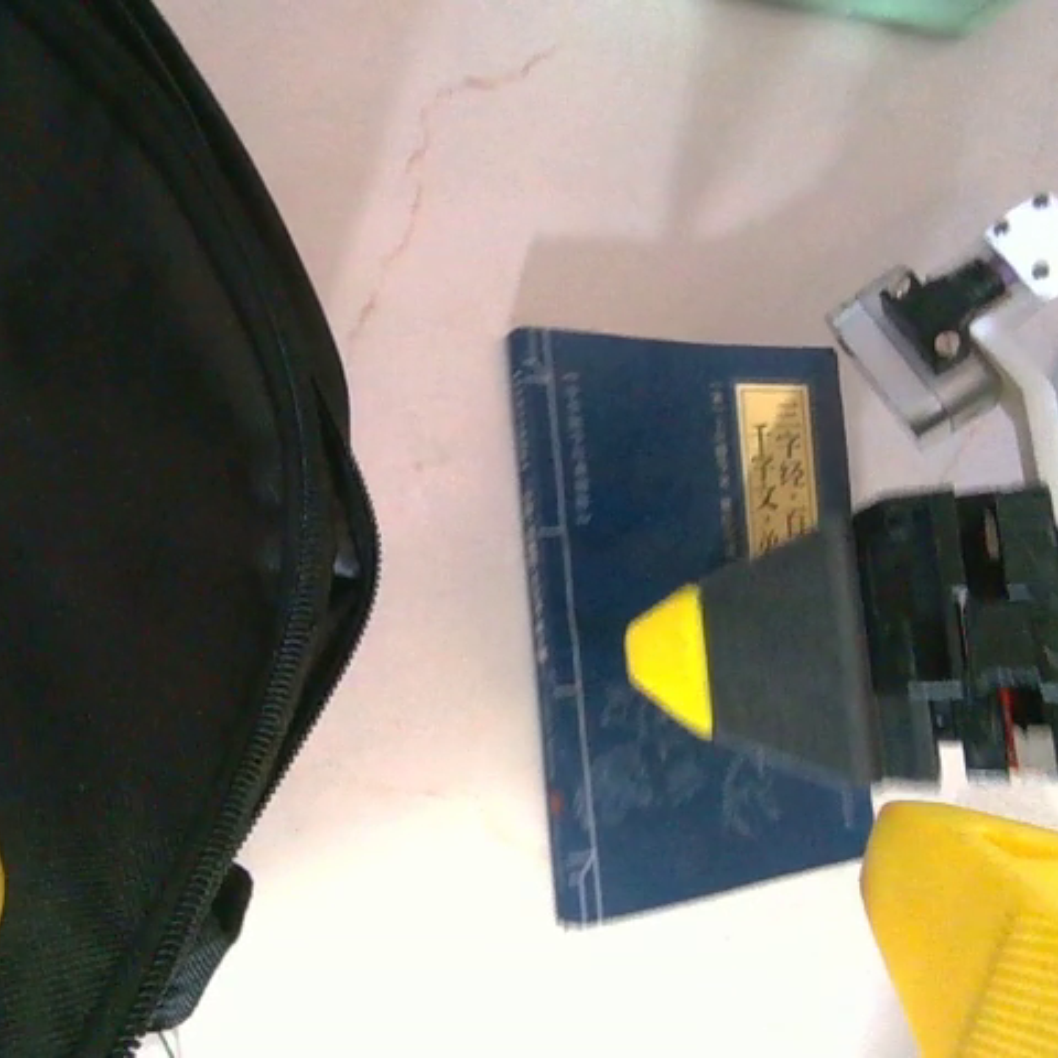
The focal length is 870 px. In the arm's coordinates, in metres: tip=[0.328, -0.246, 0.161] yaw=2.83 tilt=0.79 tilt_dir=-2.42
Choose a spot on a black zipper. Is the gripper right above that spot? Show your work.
Black zipper: pixel (117, 71)
Spot straight below the gripper: (252, 800)
Gap right in the picture ≈ -0.030 m
Gap up in the picture ≈ 0.151 m
Picture right, in the arm's axes = (cos(yaw), sin(yaw)) = (cos(2.83), sin(2.83)) = (-0.952, 0.307)
Picture up, in the arm's axes = (-sin(yaw), cos(yaw)) = (-0.307, -0.952)
Move = gap right × picture right + gap up × picture up = -0.030 × (-0.952, 0.307) + 0.151 × (-0.307, -0.952) = (-0.018, -0.153) m
Target = tip + move = (0.328, -0.246) + (-0.018, -0.153) = (0.310, -0.399) m
Distance to move = √((-0.018)² + (-0.153)²) = 0.154 m
Lined up (within 0.02 m)? 0.154 ≥ 0.02, so no
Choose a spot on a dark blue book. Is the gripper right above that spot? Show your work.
Dark blue book: pixel (646, 439)
Spot straight below the gripper: (252, 800)
Gap right in the picture ≈ 0.151 m
Gap up in the picture ≈ 0.104 m
Picture right, in the arm's axes = (cos(yaw), sin(yaw)) = (cos(2.83), sin(2.83)) = (-0.952, 0.307)
Picture up, in the arm's axes = (-sin(yaw), cos(yaw)) = (-0.307, -0.952)
Move = gap right × picture right + gap up × picture up = 0.151 × (-0.952, 0.307) + 0.104 × (-0.307, -0.952) = (-0.176, -0.053) m
Target = tip + move = (0.328, -0.246) + (-0.176, -0.053) = (0.152, -0.299) m
Distance to move = √((-0.176)² + (-0.053)²) = 0.184 m
Lined up (within 0.02 m)? 0.184 ≥ 0.02, so no
